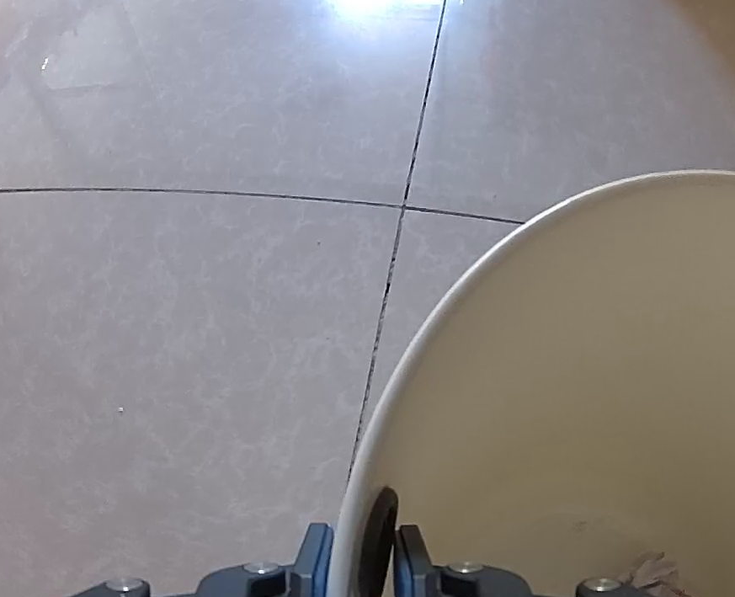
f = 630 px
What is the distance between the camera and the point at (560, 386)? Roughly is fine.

7 in

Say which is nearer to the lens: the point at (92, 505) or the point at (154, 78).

The point at (92, 505)

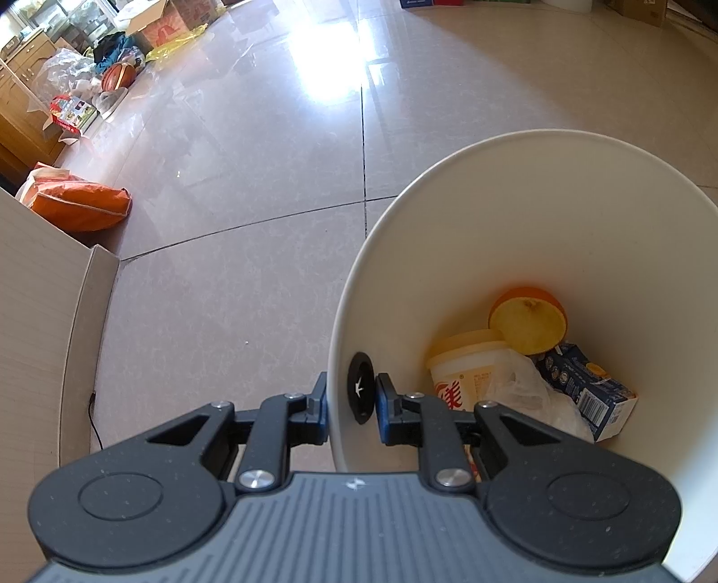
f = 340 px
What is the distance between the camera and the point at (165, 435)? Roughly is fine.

3 in

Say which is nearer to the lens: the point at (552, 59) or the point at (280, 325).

The point at (280, 325)

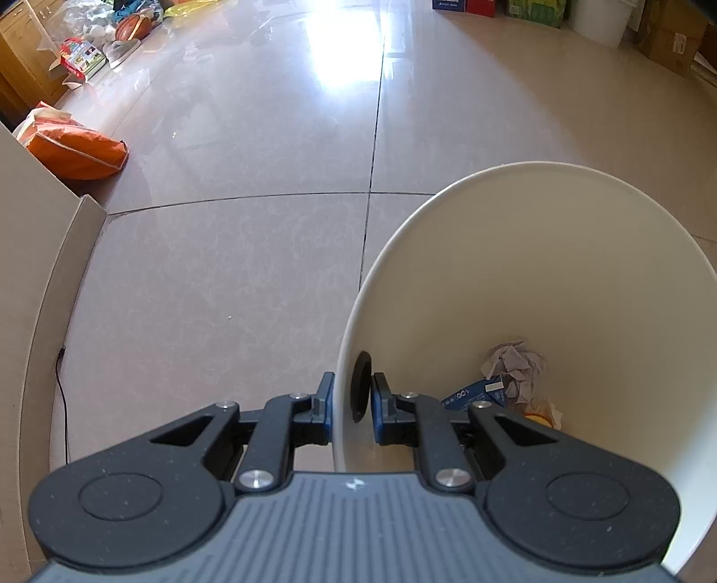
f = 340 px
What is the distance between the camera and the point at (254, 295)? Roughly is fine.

16 in

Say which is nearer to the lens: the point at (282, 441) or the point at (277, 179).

The point at (282, 441)

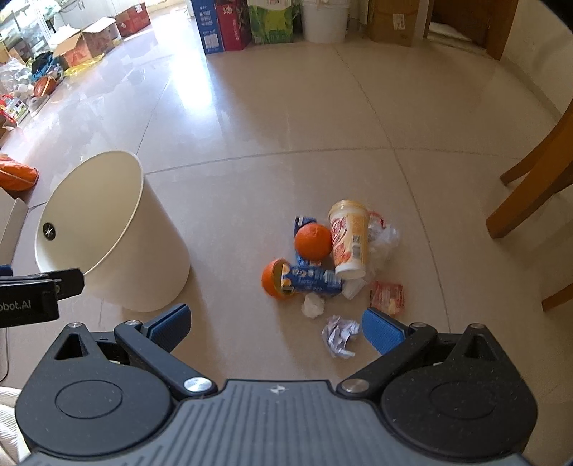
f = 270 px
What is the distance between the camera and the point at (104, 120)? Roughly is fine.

32 in

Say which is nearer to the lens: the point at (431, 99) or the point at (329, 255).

The point at (329, 255)

